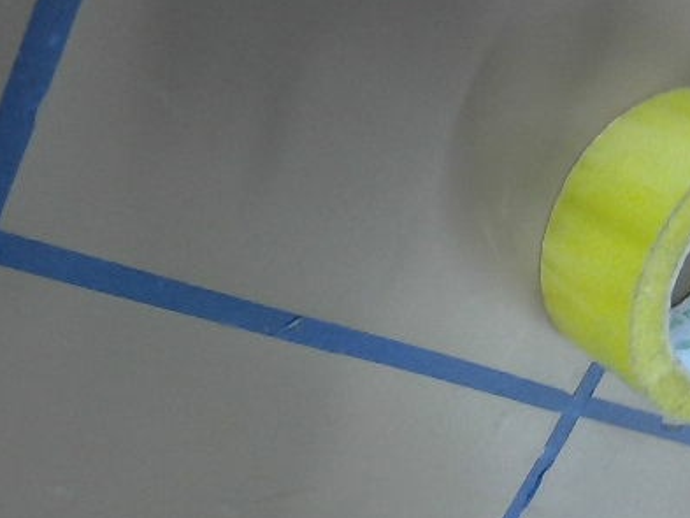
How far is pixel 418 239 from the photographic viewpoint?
0.279 metres

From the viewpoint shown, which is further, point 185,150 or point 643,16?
point 643,16

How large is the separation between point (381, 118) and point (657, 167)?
0.305 feet

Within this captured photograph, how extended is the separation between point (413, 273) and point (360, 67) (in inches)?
2.95

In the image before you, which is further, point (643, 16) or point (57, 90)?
point (643, 16)

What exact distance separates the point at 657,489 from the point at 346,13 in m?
0.277

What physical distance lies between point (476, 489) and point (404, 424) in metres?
0.055

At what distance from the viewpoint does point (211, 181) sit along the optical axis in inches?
9.48

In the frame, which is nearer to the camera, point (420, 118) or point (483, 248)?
point (420, 118)

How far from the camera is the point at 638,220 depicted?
26.6 centimetres

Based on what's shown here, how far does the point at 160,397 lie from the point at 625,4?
0.664ft

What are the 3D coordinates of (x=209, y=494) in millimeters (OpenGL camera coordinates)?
(-47, -83, -284)

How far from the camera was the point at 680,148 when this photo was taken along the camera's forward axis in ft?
0.880

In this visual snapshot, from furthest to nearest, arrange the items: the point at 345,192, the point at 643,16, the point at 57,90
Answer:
the point at 643,16 > the point at 345,192 > the point at 57,90

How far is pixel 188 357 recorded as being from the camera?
260 mm

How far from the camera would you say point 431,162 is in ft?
0.883

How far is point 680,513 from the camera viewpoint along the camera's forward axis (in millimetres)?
401

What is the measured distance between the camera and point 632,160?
0.909ft

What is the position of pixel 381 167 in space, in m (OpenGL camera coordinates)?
(0.012, 0.029, -0.262)

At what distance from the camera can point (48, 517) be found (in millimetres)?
261

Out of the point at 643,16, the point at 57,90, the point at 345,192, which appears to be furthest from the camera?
the point at 643,16

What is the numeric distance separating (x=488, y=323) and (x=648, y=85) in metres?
0.103

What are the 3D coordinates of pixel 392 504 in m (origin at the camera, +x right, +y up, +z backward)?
(0.019, -0.097, -0.320)
